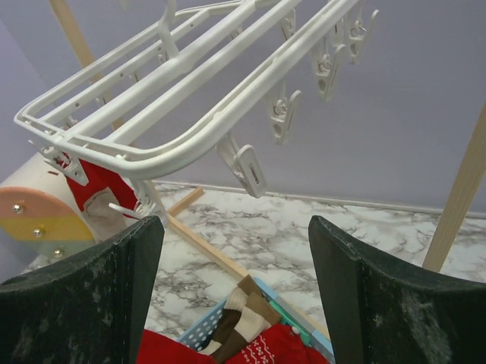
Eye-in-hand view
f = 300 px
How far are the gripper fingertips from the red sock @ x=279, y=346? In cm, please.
40.1 cm.
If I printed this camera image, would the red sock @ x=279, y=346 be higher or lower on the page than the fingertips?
Lower.
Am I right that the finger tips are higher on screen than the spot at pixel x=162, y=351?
Yes.
